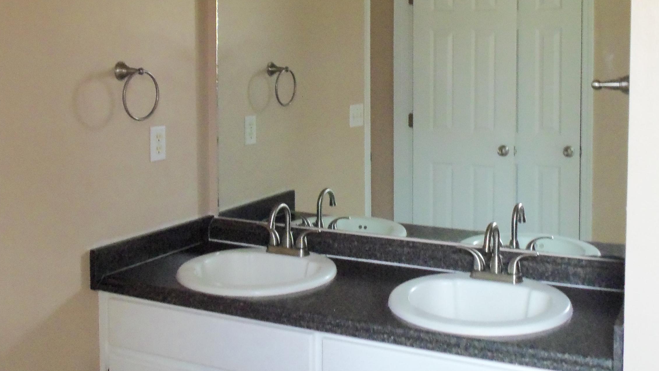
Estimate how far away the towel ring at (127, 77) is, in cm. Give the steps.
Endpoints: (121, 61), (138, 120)
Actual span ≈ 19.3 cm
Apparent span = √((138 - 121)² + (120 - 61)²) = 61 px
Focal length ≈ 730 px
Distance = focal length × actual span / apparent span = 730 × 19.3 / 61 = 231.0 cm
